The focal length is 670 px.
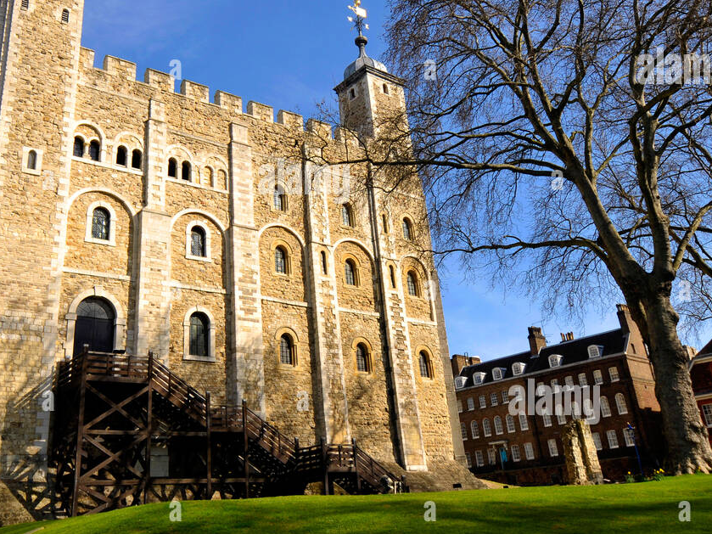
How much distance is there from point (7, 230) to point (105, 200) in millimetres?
3491

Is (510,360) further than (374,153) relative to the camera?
Yes

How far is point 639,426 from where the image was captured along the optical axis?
4414 cm

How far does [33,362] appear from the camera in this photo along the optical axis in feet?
60.9

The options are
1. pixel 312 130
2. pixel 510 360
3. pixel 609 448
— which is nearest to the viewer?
pixel 312 130

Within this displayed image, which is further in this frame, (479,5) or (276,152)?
(276,152)

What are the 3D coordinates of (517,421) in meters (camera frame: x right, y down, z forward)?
(11.87, 11.38, 51.84)

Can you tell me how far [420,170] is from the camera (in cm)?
1636

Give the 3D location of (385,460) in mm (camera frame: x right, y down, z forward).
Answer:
(1054, 7131, 25557)

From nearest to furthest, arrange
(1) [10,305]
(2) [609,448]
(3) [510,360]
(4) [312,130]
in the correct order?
(1) [10,305] < (4) [312,130] < (2) [609,448] < (3) [510,360]

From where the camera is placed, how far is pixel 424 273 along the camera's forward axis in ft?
99.7

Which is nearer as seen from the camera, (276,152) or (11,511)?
(11,511)

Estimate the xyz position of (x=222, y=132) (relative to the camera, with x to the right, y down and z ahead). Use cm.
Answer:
(-526, -529, 2585)

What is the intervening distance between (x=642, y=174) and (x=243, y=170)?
15.3m

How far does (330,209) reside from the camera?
93.6 feet

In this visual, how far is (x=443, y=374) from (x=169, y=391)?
1372 cm

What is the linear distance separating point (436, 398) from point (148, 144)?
15455 millimetres

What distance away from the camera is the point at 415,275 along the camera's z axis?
3041 centimetres

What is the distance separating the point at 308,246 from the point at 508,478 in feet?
104

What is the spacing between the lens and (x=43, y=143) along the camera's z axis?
67.9 ft

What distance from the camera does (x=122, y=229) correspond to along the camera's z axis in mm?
21844

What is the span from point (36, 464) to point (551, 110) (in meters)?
15.9

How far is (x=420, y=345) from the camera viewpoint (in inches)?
1147
